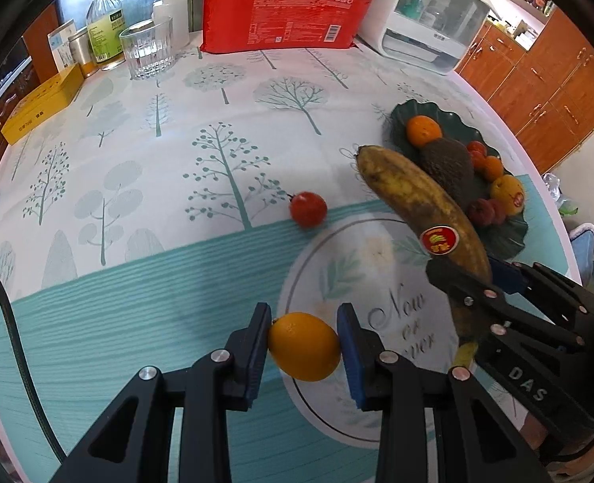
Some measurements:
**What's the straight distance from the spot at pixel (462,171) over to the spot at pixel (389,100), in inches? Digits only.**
7.3

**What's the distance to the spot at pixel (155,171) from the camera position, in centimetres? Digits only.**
19.3

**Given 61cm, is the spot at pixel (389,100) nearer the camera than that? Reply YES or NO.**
YES

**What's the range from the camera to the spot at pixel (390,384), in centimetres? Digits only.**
6.4

